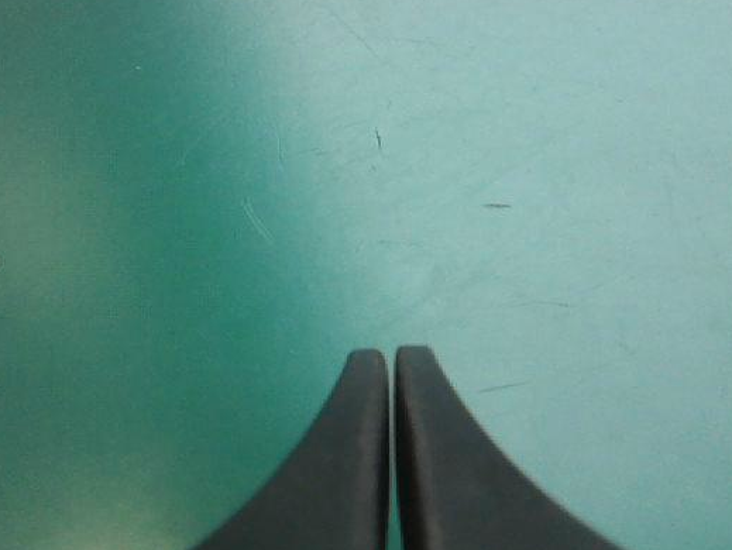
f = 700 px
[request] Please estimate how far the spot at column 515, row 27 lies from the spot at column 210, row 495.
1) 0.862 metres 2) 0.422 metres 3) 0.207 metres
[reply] 3) 0.207 metres
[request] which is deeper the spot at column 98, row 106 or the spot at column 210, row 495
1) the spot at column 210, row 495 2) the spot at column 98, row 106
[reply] 2) the spot at column 98, row 106
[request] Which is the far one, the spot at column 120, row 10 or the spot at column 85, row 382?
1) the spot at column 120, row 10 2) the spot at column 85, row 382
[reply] 1) the spot at column 120, row 10
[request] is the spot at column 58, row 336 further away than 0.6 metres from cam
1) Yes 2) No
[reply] 2) No
